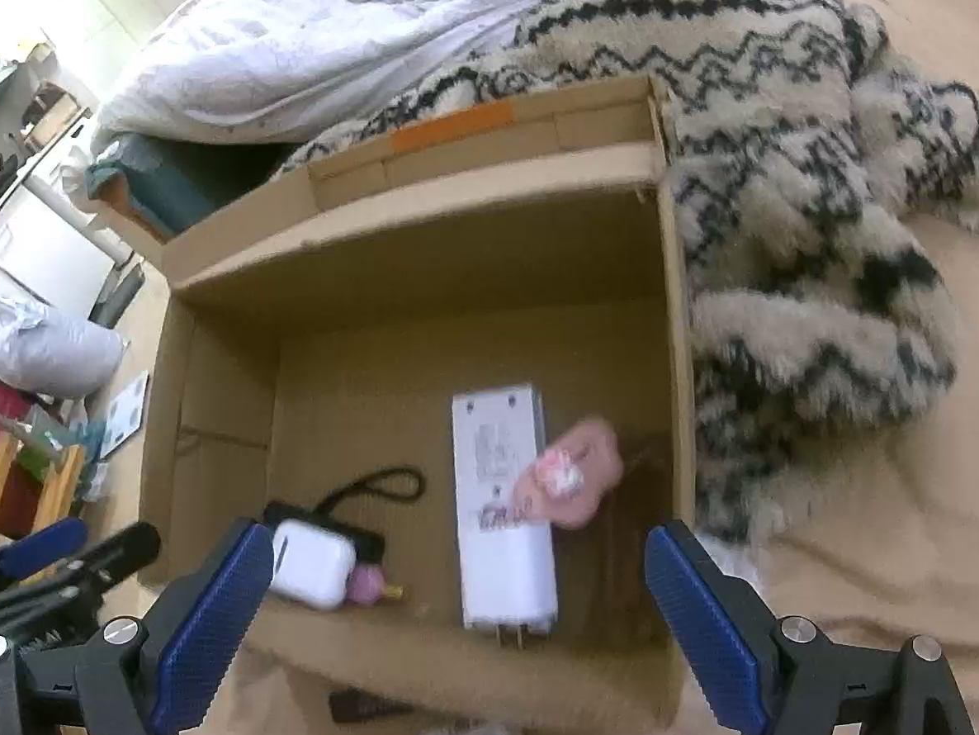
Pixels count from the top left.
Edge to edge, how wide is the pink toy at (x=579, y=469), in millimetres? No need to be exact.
That'd be about 34 mm.
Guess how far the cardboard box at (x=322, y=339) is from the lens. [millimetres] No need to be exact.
345 mm.
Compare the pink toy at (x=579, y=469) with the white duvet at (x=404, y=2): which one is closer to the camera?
The pink toy is closer.
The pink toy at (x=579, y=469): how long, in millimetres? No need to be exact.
around 52 mm
